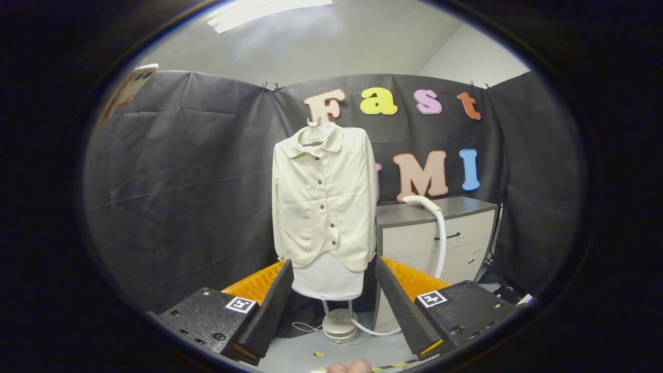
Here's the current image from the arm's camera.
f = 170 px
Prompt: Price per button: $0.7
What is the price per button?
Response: $0.7 per button

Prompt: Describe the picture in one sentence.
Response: A cream button-up shirt hangs on a stand beside a drawer cabinet with a white hose and nozzle on top, in front of a black curtain with colourful letters, with an open gripper in the foreground.

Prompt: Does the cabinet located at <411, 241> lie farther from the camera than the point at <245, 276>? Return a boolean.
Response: False

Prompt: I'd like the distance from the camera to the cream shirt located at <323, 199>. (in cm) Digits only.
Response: 63.8

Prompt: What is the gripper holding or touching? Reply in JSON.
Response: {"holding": null, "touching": null}

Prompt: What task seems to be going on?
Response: Probably steaming a garment

